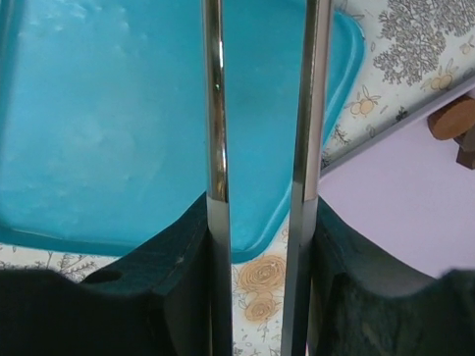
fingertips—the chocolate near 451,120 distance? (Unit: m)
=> The chocolate near 451,120 is 0.186 m away.
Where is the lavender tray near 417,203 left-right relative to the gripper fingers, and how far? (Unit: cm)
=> 12.3 cm right or so.
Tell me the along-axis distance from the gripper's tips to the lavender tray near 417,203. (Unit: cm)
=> Around 9.8 cm forward.
